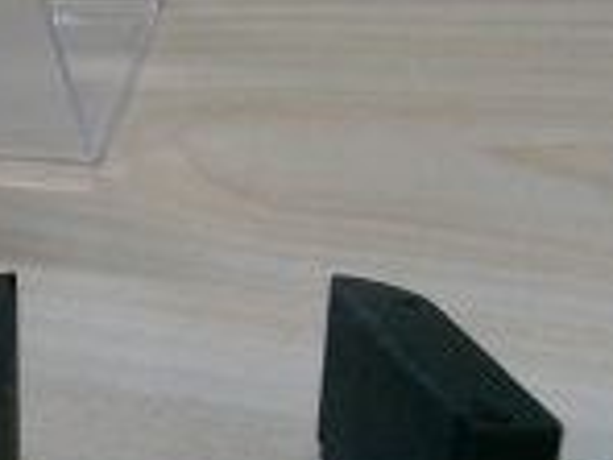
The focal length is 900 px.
<question>Depth estimate for the spot at pixel (511, 304), please. Use a full sentence.</question>
<answer>The spot at pixel (511, 304) is at a depth of 18.2 cm.</answer>
<question>The spot at pixel (378, 308) or the spot at pixel (354, 6): which one is farther away from the camera? Use a full sentence.</question>
<answer>Between the spot at pixel (378, 308) and the spot at pixel (354, 6), the object deeper in the scene is the spot at pixel (354, 6).</answer>
<question>What depth would a depth sensor at the camera report for the spot at pixel (155, 225)? Use a full sentence.</question>
<answer>The distance between the camera and the spot at pixel (155, 225) comes out to 19.8 cm.</answer>
<question>Which is at less depth: the spot at pixel (31, 60) or the spot at pixel (465, 18)? Use a full sentence.</question>
<answer>Of the spot at pixel (31, 60) and the spot at pixel (465, 18), the lower depth value goes to the spot at pixel (31, 60).</answer>
<question>What distance separates the spot at pixel (97, 18) from the camera? Use a full sentence.</question>
<answer>The spot at pixel (97, 18) is at a depth of 24.1 cm.</answer>
